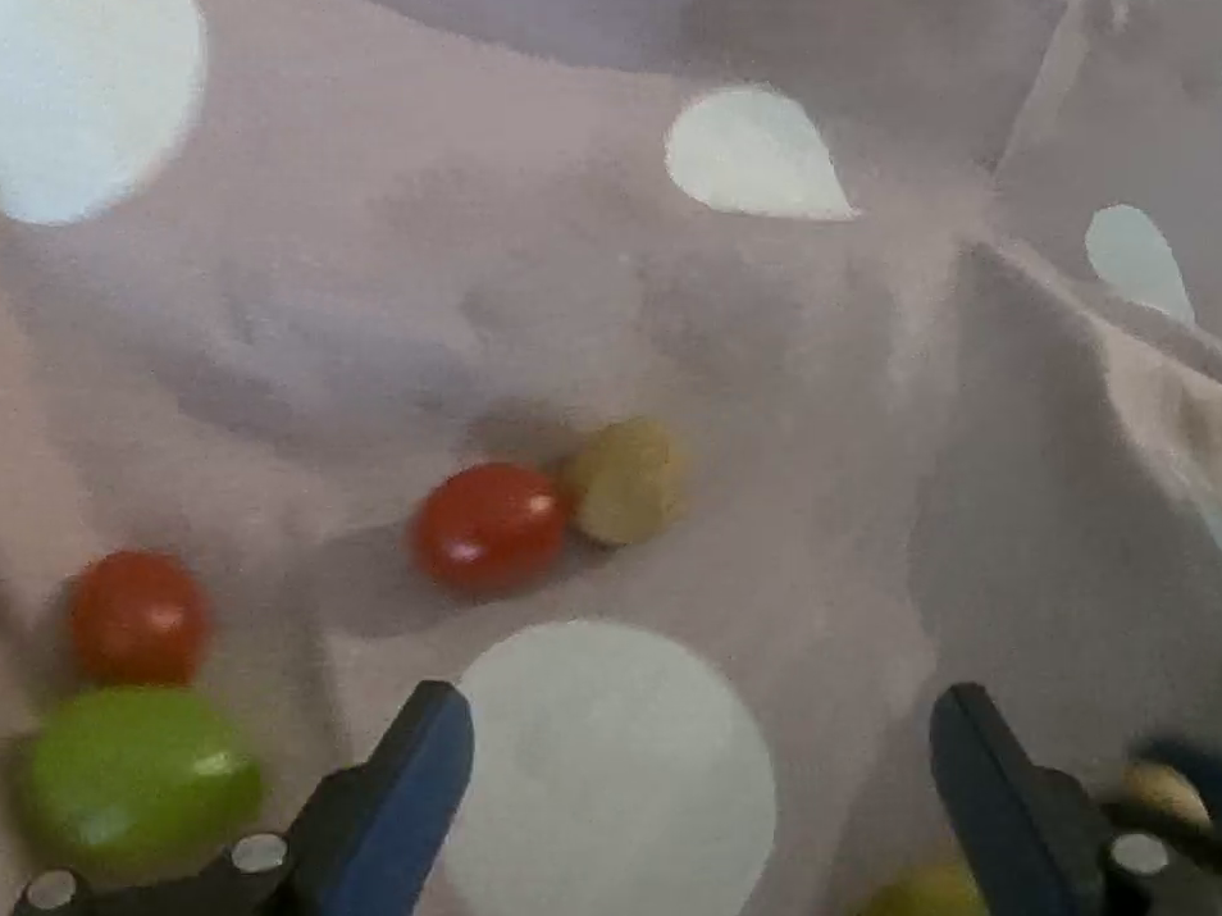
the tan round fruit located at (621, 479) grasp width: 2.4 centimetres
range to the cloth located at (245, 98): 13.1 centimetres
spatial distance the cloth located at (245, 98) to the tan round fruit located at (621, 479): 11.9 centimetres
